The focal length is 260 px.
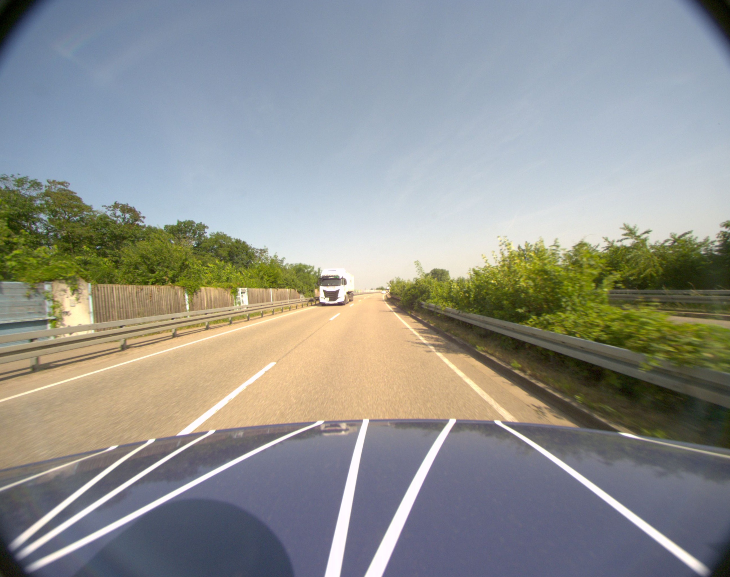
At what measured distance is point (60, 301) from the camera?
26.7 ft

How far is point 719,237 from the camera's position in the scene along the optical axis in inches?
496

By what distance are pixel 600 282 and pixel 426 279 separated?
11.3 metres

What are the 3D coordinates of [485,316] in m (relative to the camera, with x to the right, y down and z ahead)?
(3.22, 0.68, 6.93)

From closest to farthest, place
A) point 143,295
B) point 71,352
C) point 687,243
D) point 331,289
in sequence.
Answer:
point 71,352 < point 143,295 < point 687,243 < point 331,289

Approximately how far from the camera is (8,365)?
192 inches

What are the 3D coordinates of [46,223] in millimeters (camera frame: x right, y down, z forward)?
(-36699, -7715, 29396)

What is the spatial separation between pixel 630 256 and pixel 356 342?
2030 cm

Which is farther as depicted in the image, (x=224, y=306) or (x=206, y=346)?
(x=224, y=306)

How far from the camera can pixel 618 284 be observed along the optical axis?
4630 millimetres

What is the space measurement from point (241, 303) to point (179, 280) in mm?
5488

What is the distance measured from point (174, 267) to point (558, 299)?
1711 centimetres

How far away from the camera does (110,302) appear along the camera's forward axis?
9.75 meters

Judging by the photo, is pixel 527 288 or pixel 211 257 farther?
pixel 211 257

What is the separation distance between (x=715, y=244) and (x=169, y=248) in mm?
29753

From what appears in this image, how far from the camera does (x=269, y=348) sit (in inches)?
304

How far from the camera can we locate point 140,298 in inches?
438

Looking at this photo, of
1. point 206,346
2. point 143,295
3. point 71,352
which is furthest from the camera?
point 143,295

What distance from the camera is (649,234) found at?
51.3ft

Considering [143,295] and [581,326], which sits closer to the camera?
[581,326]

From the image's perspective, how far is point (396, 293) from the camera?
27.1 metres

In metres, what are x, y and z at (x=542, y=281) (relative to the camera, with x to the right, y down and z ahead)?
(3.25, -0.18, 4.72)

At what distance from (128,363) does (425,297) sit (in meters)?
12.5
